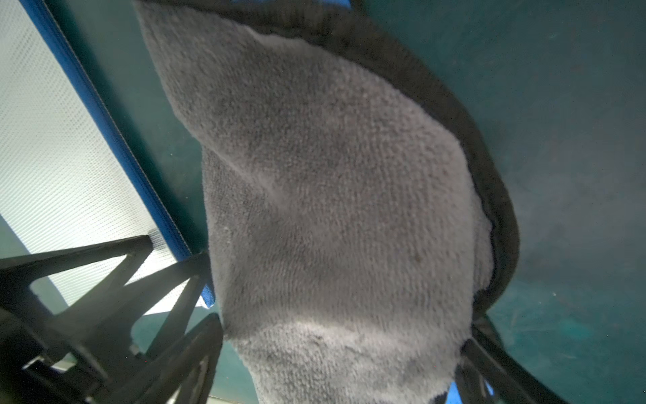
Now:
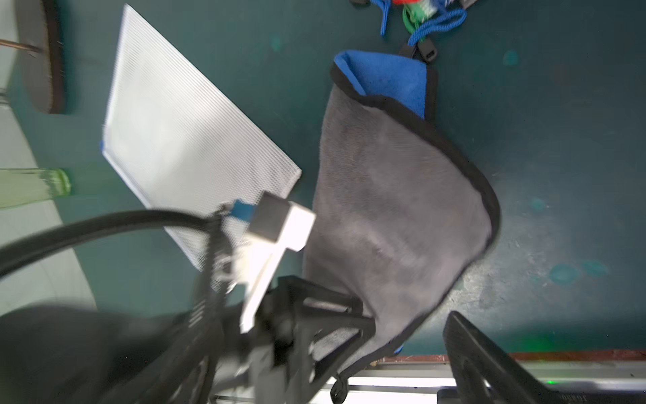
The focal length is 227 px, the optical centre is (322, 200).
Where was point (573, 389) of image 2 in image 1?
out of view
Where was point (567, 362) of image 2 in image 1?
out of view
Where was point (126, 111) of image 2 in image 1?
out of view
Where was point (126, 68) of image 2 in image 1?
out of view
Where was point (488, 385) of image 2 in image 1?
moved
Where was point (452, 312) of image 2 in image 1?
moved
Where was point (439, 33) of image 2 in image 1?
out of view
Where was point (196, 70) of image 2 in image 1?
out of view
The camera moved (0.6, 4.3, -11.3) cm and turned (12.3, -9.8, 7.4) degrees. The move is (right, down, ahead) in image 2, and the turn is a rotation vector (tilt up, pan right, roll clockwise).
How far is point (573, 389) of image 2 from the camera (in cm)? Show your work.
In image 1: out of view, so can't triangulate
Estimated depth ≈ 17.9 cm
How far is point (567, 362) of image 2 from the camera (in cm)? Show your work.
In image 1: out of view, so can't triangulate
Estimated depth ≈ 18.1 cm
